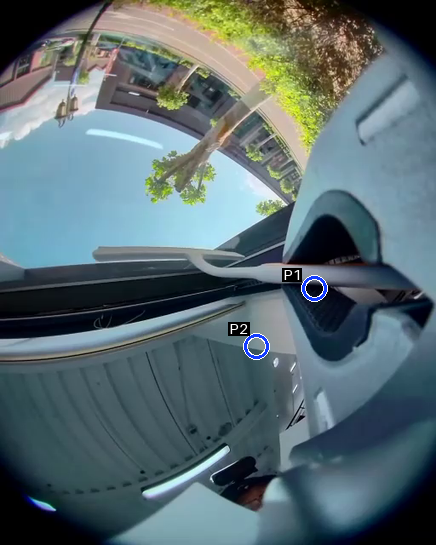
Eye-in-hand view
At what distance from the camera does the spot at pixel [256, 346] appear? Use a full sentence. The spot at pixel [256, 346] is at a depth of 45.2 cm.
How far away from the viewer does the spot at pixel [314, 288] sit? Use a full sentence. As far as I can tell, the spot at pixel [314, 288] is 8.9 cm from the camera.
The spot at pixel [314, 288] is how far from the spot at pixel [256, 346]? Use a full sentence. The distance of the spot at pixel [256, 346] from the spot at pixel [314, 288] is about 46.1 cm.
